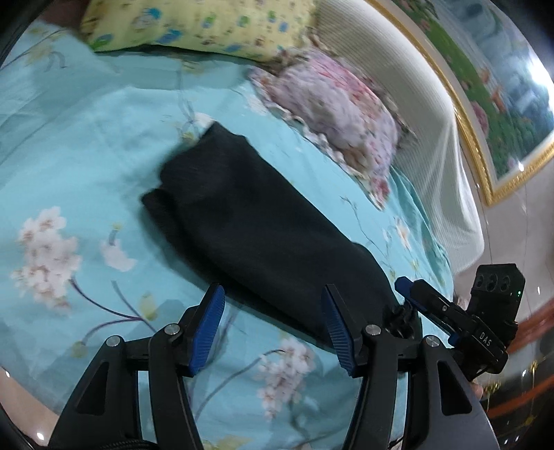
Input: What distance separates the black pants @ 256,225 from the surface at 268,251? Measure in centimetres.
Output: 2.3
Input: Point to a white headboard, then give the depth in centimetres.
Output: 416,114, 44.7 centimetres
